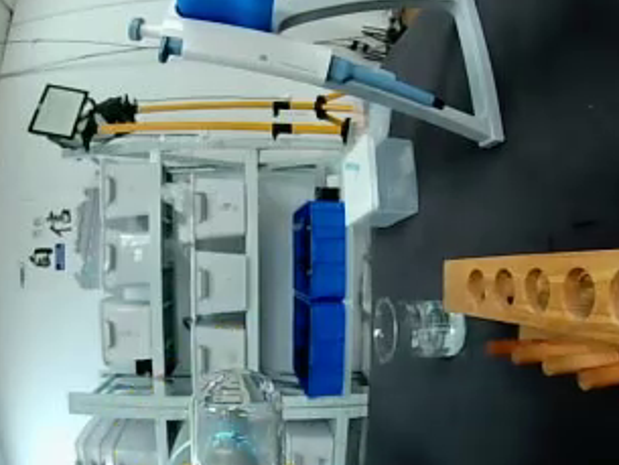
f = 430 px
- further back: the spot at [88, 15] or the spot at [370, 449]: The spot at [88, 15]
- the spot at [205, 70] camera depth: 2.43 metres
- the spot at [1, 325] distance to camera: 2.09 metres
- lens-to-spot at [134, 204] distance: 1.79 metres
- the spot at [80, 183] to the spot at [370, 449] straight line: 2.25 metres
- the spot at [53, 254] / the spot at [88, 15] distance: 1.66 metres
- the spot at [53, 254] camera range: 2.19 metres
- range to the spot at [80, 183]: 2.26 metres
